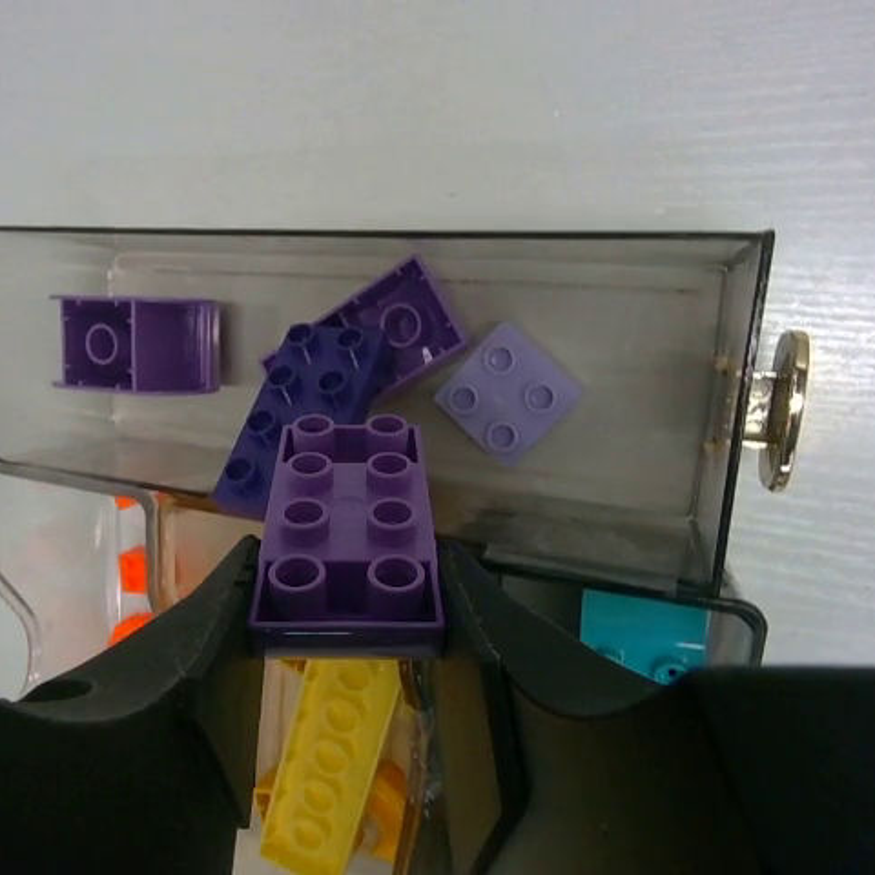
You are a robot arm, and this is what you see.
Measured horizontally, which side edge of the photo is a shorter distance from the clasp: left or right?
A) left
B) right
B
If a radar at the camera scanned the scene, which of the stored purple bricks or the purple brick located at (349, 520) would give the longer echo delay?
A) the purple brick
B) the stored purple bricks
B
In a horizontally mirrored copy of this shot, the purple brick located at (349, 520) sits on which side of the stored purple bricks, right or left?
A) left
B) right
A
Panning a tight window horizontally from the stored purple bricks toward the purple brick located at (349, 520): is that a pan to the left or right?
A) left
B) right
B
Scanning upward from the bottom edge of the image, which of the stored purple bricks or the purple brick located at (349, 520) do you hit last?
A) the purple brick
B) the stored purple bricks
B
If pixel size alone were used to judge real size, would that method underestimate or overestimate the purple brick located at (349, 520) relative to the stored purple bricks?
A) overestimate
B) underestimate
A
